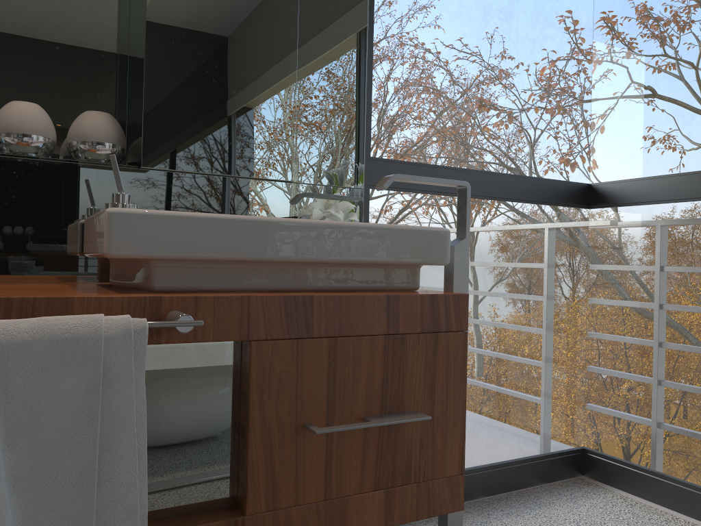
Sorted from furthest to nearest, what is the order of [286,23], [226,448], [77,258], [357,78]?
[357,78]
[286,23]
[77,258]
[226,448]

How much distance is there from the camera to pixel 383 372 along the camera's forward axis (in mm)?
1243

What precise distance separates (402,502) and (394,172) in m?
0.95

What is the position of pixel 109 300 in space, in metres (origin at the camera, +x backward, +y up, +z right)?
(-0.98, -0.07, -0.39)

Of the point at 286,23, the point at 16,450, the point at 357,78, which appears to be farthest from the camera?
the point at 357,78

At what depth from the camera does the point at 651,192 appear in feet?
6.68

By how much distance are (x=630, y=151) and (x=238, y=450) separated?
4.28m

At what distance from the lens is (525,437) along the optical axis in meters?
6.77

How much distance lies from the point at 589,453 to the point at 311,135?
1.55 meters

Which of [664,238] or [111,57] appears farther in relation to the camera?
[664,238]

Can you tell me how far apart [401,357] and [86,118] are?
0.92 m

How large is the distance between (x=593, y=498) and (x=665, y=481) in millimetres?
231

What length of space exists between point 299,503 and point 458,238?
789 millimetres

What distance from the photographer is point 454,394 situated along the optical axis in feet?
4.37

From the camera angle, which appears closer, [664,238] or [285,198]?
[285,198]

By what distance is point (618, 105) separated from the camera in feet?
15.2

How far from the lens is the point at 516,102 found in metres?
4.56

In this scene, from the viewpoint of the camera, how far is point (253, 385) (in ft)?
3.63

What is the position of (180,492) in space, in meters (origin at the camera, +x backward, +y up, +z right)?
(-1.09, -0.42, -0.31)

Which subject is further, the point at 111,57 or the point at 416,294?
the point at 111,57

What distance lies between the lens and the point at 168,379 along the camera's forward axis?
3.54 feet

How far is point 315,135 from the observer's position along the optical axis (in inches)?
66.1

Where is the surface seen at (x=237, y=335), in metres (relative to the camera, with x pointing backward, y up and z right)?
(-1.09, -0.14, -0.20)
